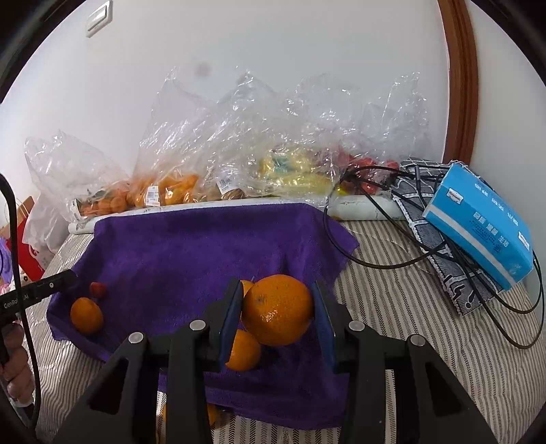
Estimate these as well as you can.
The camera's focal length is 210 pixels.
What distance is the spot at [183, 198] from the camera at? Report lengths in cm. 32.2 centimeters
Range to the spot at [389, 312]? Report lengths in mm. 164 millimeters
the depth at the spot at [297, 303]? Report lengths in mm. 102 millimeters
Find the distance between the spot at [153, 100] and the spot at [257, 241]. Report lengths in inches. 14.3 inches
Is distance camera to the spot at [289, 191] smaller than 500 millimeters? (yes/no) yes
